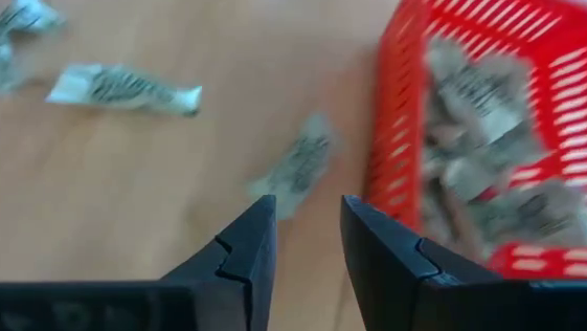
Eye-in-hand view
depth of point (340, 65) relative to the stray packet seen at (294, 168), how much more about 3.0cm
At what distance from the camera does point (3, 20) appear? about 13.5cm
What is the direct line distance between the stray packet seen at (294, 168) and point (451, 239)? about 8.1cm
Along the viewing direction, how far away is point (151, 254)? about 14.3cm
In the actual world, point (448, 229) is how far from point (3, 20)? about 21.5cm
Find the depth of point (448, 229). about 16.4cm
